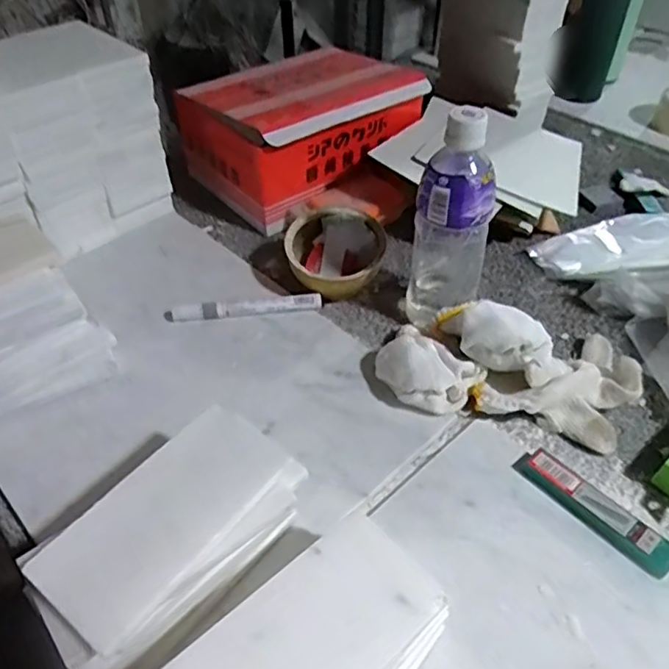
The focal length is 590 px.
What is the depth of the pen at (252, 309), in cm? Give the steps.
Edge pixels: (163, 315), (322, 301)
Real size across the view ≈ 15.4 cm
Size in pixels = √((322 - 163)² + (315 - 301)²) = 160 px
Distance from the camera = focal length · real size / size in pixels = 590 · 15.4 / 160 = 56.8 cm
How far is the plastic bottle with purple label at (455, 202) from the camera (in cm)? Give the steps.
Edge pixels: (452, 108), (430, 323)
Real size across the view ≈ 18.8 cm
Size in pixels = √((452 - 430)² + (323 - 108)²) = 216 px
Distance from the camera = focal length · real size / size in pixels = 590 · 18.8 / 216 = 51.4 cm
